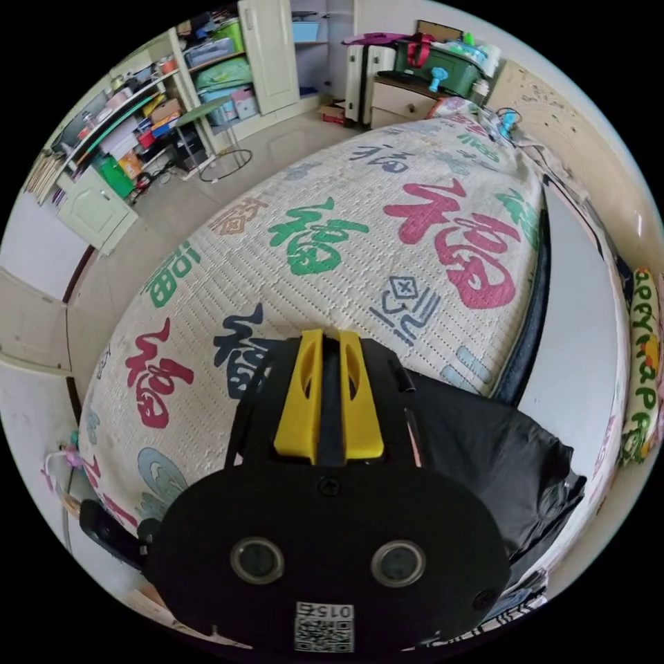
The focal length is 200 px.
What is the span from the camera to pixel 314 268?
232 mm
